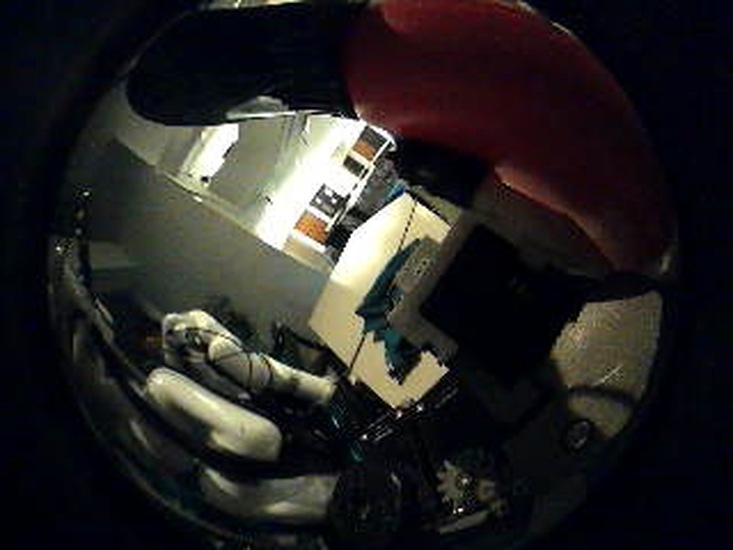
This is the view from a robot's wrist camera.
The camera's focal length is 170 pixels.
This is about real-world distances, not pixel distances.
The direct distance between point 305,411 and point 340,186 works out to 607.6 centimeters.
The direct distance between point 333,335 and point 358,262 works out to 41.3 centimeters.
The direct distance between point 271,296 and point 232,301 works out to 52.2 centimeters.
